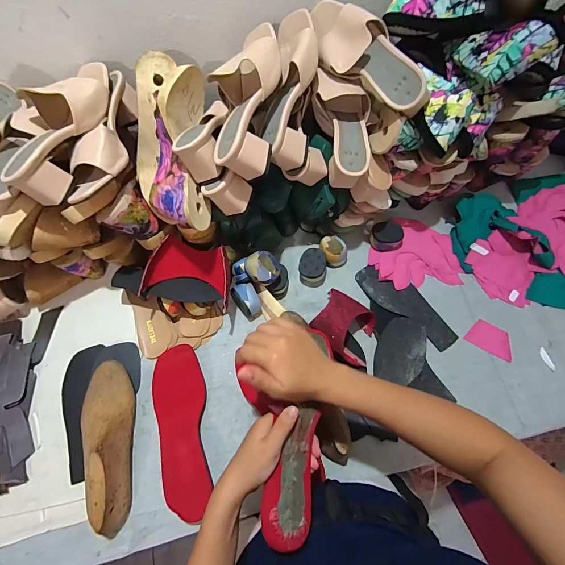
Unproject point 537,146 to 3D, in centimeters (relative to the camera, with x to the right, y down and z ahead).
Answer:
(47.4, -25.2, 59.6)

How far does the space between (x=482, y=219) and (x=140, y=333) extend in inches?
27.80

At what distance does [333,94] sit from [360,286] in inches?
13.28

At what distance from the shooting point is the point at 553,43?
0.434 metres

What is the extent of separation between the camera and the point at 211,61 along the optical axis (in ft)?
1.820

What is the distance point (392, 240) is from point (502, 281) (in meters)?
0.230

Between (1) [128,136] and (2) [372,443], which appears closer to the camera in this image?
(2) [372,443]

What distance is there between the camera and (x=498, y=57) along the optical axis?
1.522 feet

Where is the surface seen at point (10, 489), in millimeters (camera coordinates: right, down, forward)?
(-419, 318, 493)

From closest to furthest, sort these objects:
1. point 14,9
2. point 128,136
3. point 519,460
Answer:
1. point 519,460
2. point 14,9
3. point 128,136

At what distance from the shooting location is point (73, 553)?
0.458 meters

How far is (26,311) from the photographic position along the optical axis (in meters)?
0.616

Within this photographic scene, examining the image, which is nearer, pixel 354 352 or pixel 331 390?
pixel 331 390

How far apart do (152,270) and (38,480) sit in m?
0.371

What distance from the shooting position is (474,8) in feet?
1.602

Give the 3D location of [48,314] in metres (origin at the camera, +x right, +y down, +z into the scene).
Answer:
(-0.452, 0.061, 0.619)

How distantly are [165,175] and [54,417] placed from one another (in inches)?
17.48

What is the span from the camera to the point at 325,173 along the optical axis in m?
0.541

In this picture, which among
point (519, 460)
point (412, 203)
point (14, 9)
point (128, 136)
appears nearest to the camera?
point (519, 460)

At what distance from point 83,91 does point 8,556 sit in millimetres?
671

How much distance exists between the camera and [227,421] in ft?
1.765

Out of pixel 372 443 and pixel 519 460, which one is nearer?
pixel 519 460

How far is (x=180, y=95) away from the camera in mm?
478
